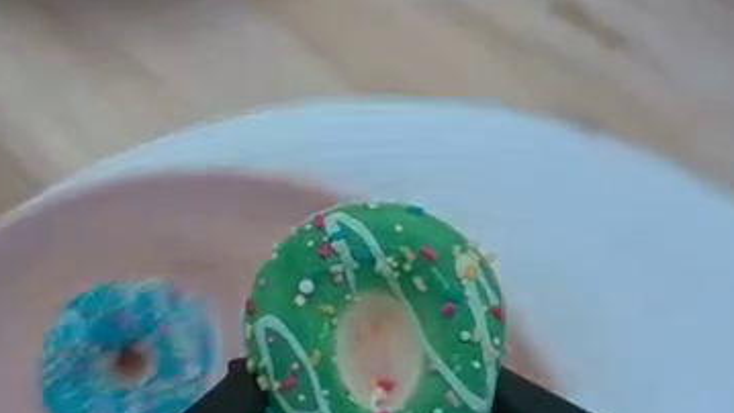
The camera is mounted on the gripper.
Between the point at <544, 307> and the point at <465, 88>, the one more in the foreground is the point at <544, 307>.
How much farther the point at <489, 142> is than the point at <319, 362> from the camera: 0.135 metres.
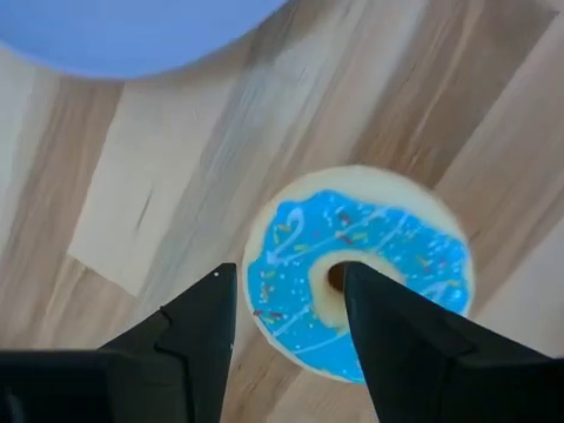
Between the point at <282, 347> and the point at <208, 213>, the one more in the foreground is the point at <282, 347>.
How much farther the point at <18, 313> is than the point at <341, 74> from the camera: 0.062 metres.
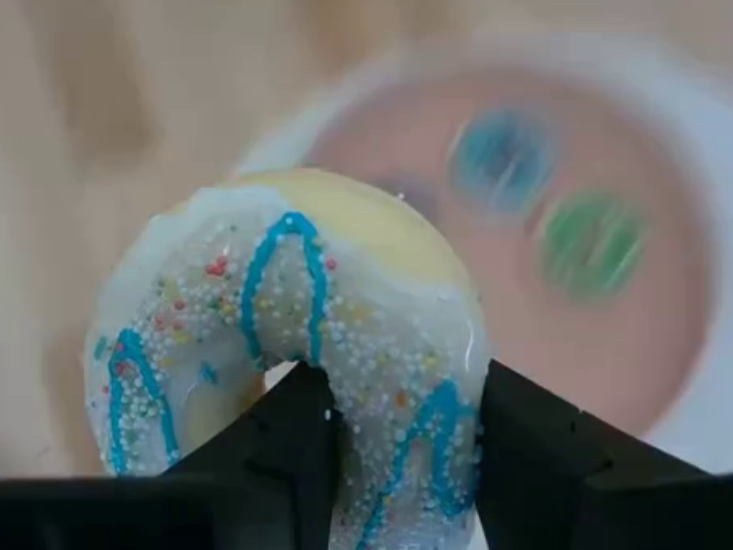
Between the point at <549, 70> and the point at <455, 335>, the one more in the foreground is the point at <455, 335>.
